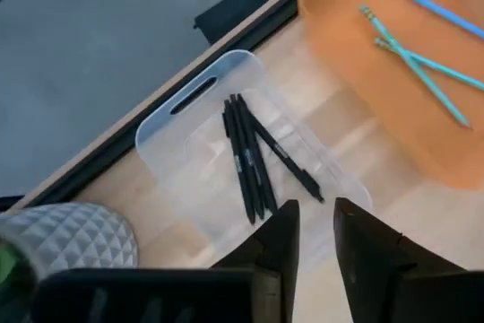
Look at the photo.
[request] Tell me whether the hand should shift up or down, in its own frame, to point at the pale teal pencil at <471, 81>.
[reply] up
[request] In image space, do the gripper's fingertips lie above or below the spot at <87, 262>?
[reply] above
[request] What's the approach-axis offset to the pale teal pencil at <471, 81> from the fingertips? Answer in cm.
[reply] 24.6
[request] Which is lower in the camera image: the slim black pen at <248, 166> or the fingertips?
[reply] the fingertips
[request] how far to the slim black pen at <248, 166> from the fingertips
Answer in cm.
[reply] 22.7
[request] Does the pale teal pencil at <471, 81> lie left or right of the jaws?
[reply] right
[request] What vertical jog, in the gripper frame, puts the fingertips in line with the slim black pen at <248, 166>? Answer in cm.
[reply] down 6.0
